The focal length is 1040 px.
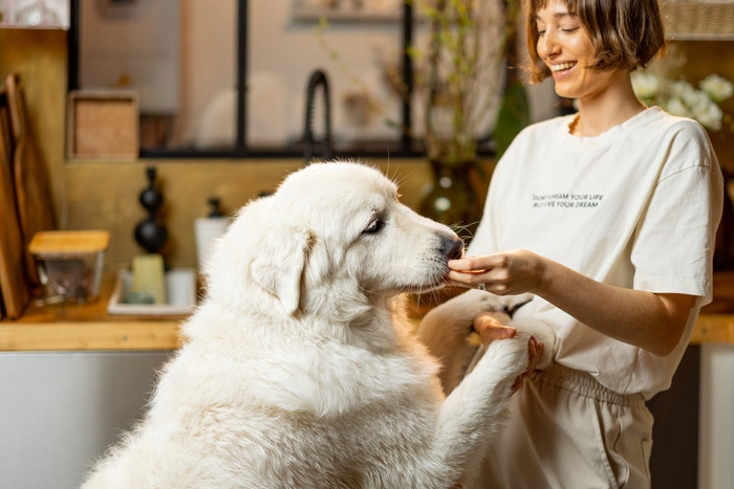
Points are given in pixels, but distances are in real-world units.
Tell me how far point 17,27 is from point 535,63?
1.95 meters

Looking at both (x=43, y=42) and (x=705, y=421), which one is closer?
(x=705, y=421)

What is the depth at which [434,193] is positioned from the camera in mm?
3326

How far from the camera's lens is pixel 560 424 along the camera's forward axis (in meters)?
1.79

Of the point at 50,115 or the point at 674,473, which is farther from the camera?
the point at 50,115

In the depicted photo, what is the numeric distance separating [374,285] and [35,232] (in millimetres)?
1966

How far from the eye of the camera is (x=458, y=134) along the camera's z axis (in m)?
3.44

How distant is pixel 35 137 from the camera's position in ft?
11.4

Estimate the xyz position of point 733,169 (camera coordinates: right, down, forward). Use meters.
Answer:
(1.27, -0.26, 3.55)

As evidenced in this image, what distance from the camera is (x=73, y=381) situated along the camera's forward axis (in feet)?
9.29

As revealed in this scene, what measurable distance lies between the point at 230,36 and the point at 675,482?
4020 millimetres

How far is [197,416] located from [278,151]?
2139mm

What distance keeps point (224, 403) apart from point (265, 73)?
4.38 m

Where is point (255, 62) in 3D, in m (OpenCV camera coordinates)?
(-0.63, -1.03, 5.91)

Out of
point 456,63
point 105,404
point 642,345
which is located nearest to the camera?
point 642,345

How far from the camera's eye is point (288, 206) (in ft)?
5.30

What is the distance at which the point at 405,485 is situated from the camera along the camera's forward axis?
5.45 feet

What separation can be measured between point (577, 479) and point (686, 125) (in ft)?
2.06

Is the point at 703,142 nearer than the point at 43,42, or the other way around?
the point at 703,142

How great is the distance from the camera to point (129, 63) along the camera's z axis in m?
4.69

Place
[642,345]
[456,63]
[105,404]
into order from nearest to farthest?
[642,345] → [105,404] → [456,63]

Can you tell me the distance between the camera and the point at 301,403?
1.57 metres

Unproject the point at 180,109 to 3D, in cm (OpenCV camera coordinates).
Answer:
(-97, -71, 547)
